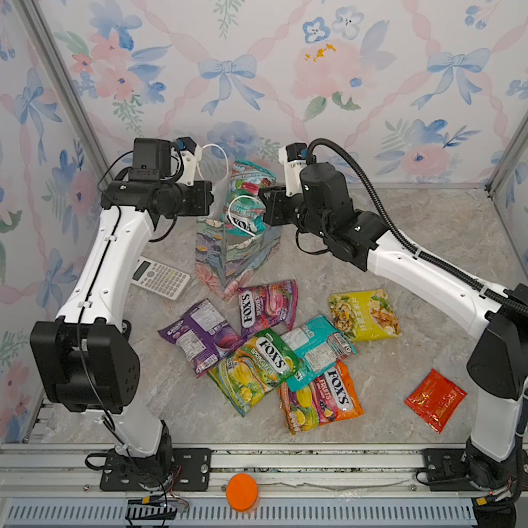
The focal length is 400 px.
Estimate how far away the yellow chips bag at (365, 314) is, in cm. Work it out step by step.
Actual size ≈ 15.1 cm
Edge pixels: (334, 320), (396, 309)
Apparent size = sqrt((396 - 334)^2 + (320 - 309)^2) = 63 px
Depth = focal length * actual size / apparent size = 400 * 15.1 / 63 = 95.9 cm
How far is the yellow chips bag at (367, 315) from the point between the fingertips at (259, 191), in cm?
39.7
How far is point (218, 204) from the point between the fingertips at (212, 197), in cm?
3.9
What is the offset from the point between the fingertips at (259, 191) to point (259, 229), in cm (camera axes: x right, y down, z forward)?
-0.1, 7.6, 1.3
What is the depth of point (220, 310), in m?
0.961
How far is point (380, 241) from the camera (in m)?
0.581
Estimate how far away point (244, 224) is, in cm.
81.9
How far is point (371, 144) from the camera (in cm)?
116.0
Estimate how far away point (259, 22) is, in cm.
90.5
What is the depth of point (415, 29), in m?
0.909
